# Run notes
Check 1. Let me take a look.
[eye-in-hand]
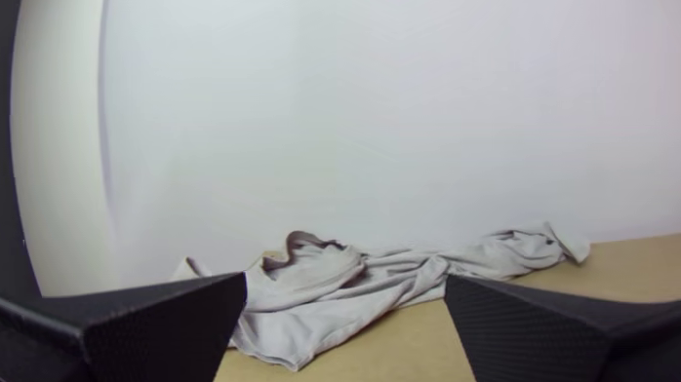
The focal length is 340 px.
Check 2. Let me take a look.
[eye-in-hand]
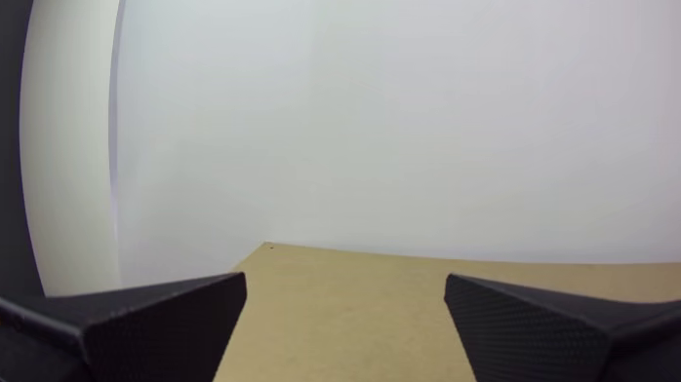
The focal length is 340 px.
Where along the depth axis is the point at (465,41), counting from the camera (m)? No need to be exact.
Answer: around 0.50 metres
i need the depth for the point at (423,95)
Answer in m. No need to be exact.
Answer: around 0.53 metres
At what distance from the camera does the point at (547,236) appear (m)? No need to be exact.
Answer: around 0.53 metres
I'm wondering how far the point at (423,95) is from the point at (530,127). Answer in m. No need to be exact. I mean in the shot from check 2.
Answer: around 0.20 metres
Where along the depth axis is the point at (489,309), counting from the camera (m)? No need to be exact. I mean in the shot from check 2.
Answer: around 0.07 metres
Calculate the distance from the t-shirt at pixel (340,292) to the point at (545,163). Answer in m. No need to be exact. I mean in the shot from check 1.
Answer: around 0.42 metres
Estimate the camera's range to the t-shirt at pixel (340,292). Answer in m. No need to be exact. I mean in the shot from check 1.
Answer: around 0.42 metres
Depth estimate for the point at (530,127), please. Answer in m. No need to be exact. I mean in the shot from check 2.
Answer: around 0.51 metres
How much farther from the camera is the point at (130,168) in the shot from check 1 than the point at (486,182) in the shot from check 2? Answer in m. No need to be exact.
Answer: 0.10 metres
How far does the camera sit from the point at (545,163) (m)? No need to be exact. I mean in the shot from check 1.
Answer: around 0.52 metres
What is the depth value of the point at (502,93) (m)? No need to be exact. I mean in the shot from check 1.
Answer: around 0.51 metres
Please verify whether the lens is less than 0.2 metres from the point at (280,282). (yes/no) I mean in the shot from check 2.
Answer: no
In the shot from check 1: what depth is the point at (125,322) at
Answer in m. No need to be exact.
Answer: around 0.05 metres
